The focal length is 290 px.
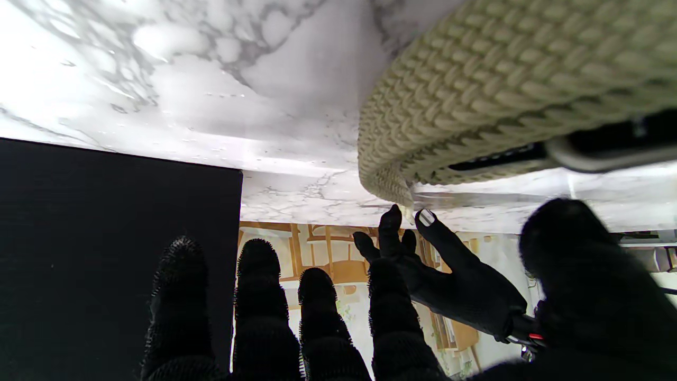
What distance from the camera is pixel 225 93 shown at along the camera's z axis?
11.1 centimetres

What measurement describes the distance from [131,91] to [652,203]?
51.6 centimetres

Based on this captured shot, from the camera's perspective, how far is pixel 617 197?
297mm

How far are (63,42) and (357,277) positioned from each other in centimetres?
75.1

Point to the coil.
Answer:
[503, 80]

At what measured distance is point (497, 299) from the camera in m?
0.271

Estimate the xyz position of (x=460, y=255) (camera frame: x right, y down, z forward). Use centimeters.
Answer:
(12.7, 6.0, 28.3)

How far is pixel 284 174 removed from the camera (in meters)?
0.223

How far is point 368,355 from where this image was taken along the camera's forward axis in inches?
28.36

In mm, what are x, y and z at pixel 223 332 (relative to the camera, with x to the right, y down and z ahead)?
(-70, 90, 187)

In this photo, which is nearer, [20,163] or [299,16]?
[299,16]

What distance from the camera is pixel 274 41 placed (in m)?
0.083

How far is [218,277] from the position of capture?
0.628ft

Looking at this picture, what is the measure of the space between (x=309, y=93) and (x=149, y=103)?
67 mm

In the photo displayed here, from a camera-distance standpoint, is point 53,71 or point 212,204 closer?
point 53,71

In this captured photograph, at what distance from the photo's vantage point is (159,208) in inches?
7.12

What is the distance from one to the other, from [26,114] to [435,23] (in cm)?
17.1
